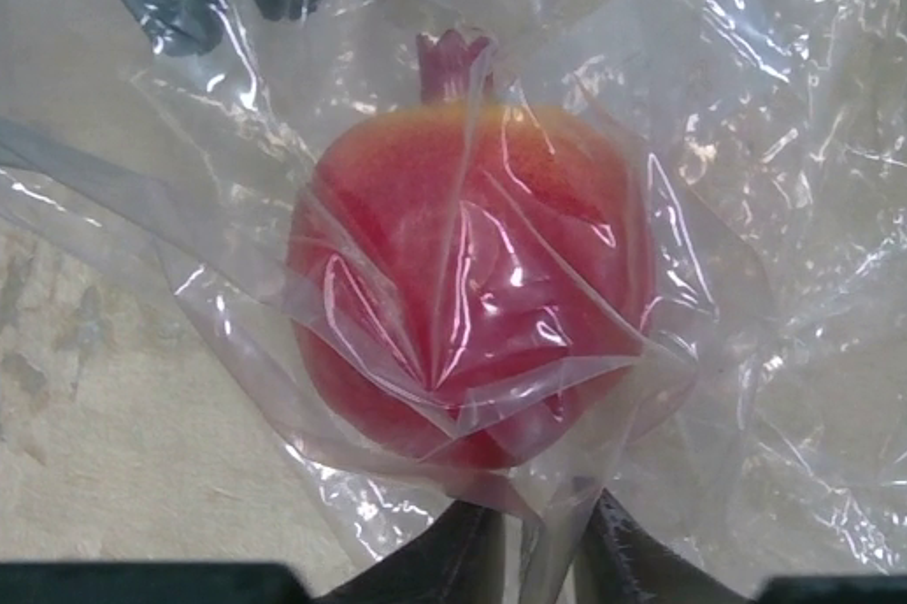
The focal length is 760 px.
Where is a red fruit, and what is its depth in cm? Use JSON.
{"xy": [472, 234], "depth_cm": 12.2}
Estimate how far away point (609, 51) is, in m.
0.186
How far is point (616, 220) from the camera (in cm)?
13.1
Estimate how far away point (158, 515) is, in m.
0.202
